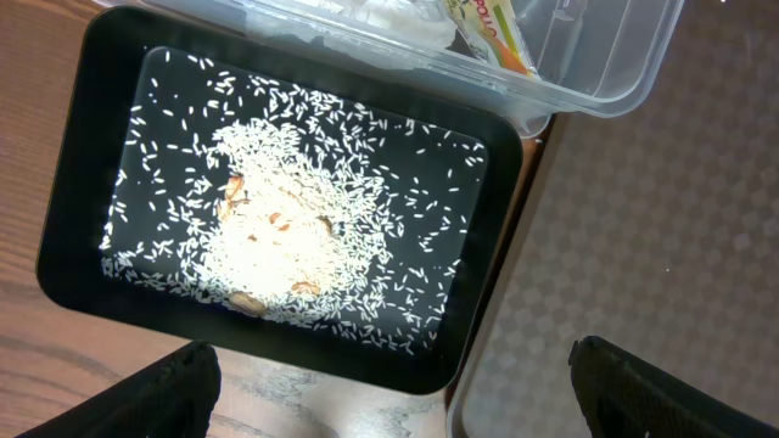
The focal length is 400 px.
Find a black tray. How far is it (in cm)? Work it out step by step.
Pixel: (128, 31)
Edge pixels: (243, 350), (315, 62)
Apparent size = √((315 − 243)² + (350 − 62)²) = 297 px
True size ≈ 19.4 cm
Distance = focal length × true size ÷ apparent size = 400 × 19.4 ÷ 297 = 26.1 cm
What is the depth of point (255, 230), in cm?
28.2
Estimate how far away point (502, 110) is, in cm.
25.8
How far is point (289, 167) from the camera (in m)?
0.279
